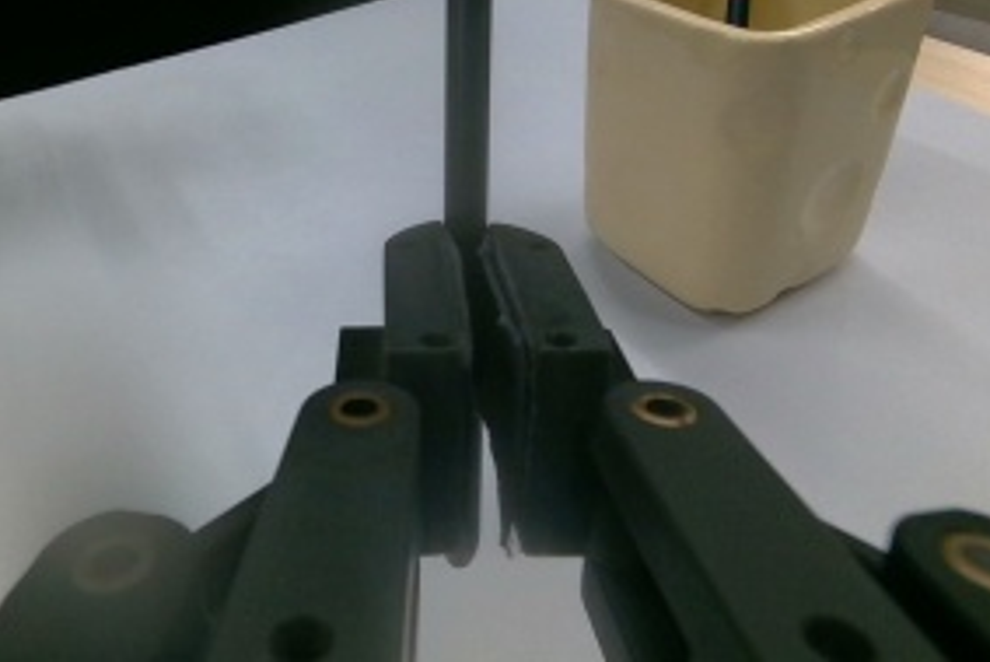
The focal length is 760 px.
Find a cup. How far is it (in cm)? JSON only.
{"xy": [739, 117], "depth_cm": 21.9}
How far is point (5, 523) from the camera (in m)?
0.243
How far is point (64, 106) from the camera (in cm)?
49.9
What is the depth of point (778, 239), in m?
0.247
